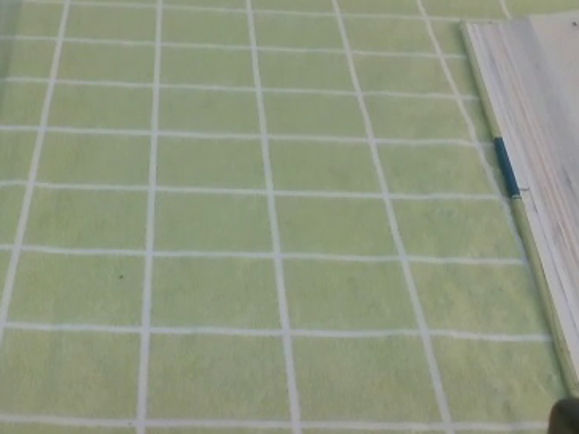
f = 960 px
[request] I want to know how far the spot at pixel column 51, row 61 is from the camera. Reply in plain English.
[reply] The estimated depth of the spot at pixel column 51, row 61 from the camera is 48.4 centimetres.
[request] what is distance between the spot at pixel column 217, row 393 and the spot at pixel column 493, row 53
Reply in plain English.
[reply] The spot at pixel column 217, row 393 and the spot at pixel column 493, row 53 sit about 28.4 centimetres from each other.
[request] How far away does the spot at pixel column 385, row 50 sit from the point where this was shot? Reply in plain English.
[reply] From the viewpoint of this photo, the spot at pixel column 385, row 50 is 52.1 centimetres away.
[request] How far away from the viewer does the spot at pixel column 169, row 72 sit? Reply in plain English.
[reply] Relative to the camera, the spot at pixel column 169, row 72 sits at a depth of 48.5 centimetres.
[request] Please determine whether the spot at pixel column 50, row 329 is closer to the camera than the spot at pixel column 3, row 91. (yes/no)
[reply] Yes.
